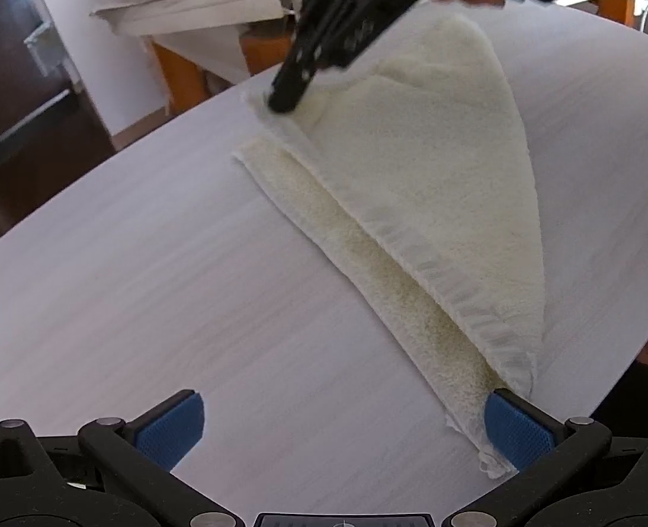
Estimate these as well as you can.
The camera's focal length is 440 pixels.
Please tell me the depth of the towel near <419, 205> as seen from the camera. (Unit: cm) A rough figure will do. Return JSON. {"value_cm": 23}
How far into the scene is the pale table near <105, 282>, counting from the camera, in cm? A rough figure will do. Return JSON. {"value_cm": 25}
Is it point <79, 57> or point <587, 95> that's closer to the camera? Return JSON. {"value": "point <587, 95>"}
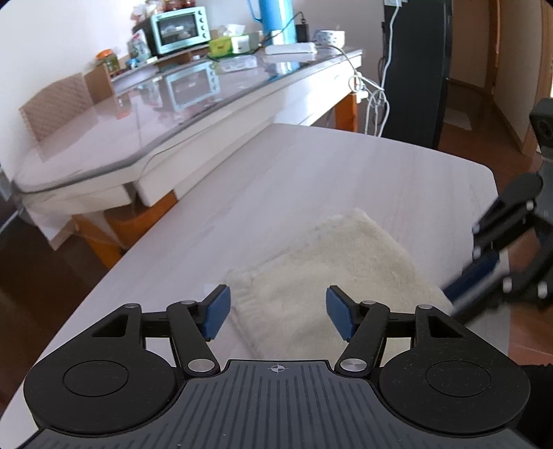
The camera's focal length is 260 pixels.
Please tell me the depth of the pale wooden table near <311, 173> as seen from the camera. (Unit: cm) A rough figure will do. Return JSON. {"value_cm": 33}
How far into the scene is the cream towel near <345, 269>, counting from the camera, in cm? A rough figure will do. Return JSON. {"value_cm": 21}
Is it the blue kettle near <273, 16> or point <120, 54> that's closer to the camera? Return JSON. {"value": "blue kettle near <273, 16>"}
